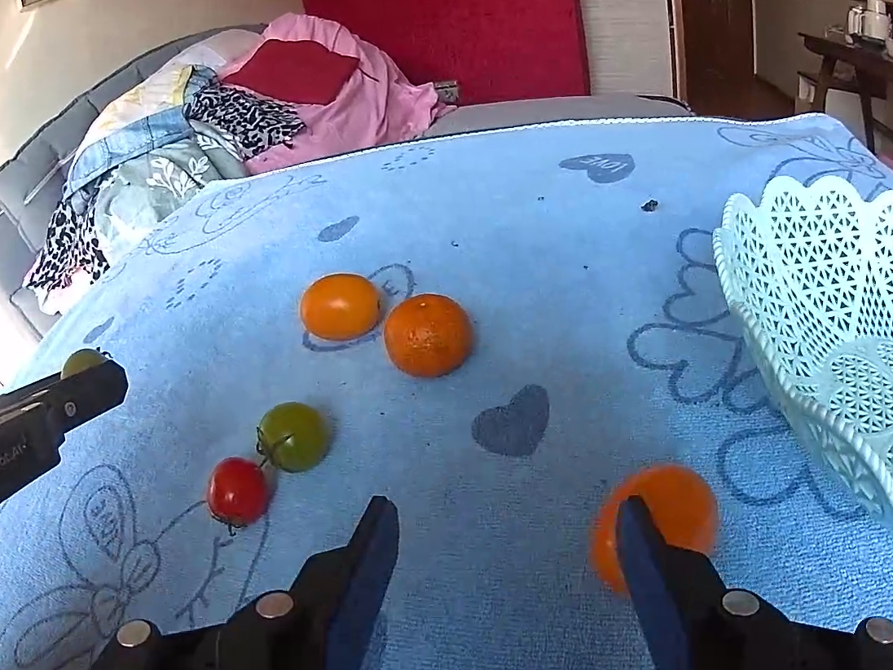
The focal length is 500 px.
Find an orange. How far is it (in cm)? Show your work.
Location: (428, 328)
Opposite edges: (383, 335), (472, 335)
Size in the image = 472 - 383 = 89 px
Real size ≈ 4.0 cm
Depth = focal length × real size / size in the image = 500 × 4.0 / 89 = 22.5 cm
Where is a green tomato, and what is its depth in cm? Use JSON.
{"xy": [293, 438], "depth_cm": 18.6}
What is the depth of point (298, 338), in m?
0.269
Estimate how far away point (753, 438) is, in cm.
17.1
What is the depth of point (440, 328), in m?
0.212
